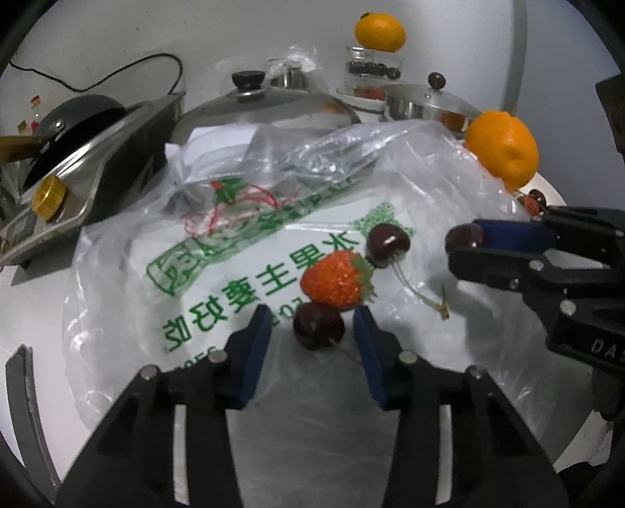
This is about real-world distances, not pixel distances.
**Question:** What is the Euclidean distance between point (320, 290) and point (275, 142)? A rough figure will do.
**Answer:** They're about 11 centimeters apart.

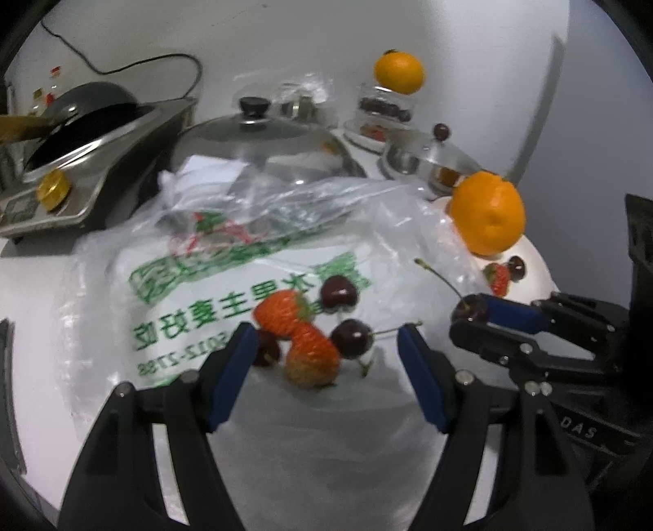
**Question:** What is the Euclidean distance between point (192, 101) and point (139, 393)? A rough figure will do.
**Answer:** They're about 51 centimeters apart.

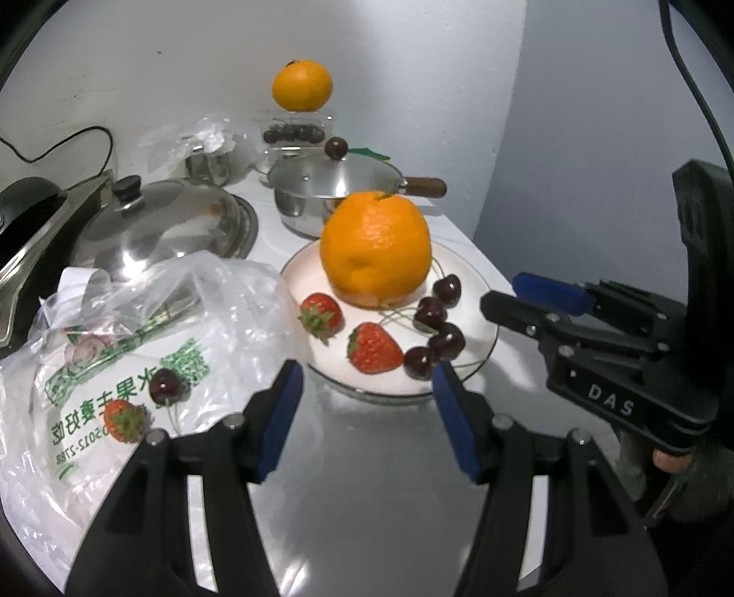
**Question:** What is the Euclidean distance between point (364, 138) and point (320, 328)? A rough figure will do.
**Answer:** They're about 51 centimeters apart.

